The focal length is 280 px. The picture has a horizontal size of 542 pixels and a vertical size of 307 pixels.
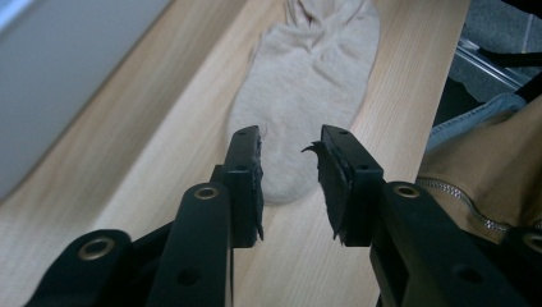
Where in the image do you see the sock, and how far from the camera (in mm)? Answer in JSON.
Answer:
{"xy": [307, 82], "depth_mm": 205}

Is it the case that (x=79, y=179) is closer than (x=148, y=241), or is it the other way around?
(x=148, y=241)

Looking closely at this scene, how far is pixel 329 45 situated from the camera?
0.701 ft

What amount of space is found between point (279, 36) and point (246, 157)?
151 mm

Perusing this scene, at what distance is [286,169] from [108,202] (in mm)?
110

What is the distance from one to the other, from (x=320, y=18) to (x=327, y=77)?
0.177 ft

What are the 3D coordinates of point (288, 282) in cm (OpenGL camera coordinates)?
(1.0, -7.8, -16.8)

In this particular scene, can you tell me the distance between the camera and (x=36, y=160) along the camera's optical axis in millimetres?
153

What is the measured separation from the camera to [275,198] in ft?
0.590

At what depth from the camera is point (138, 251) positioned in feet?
0.219

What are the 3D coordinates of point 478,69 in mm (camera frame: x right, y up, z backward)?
(897, 363, -1188)

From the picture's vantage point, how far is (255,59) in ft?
0.664

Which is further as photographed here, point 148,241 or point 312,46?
point 312,46

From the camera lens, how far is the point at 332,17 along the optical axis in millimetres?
225

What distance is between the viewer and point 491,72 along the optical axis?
3.927 feet

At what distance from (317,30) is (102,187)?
0.616ft

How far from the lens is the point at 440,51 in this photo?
0.239 m

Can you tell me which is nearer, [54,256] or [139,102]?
[54,256]
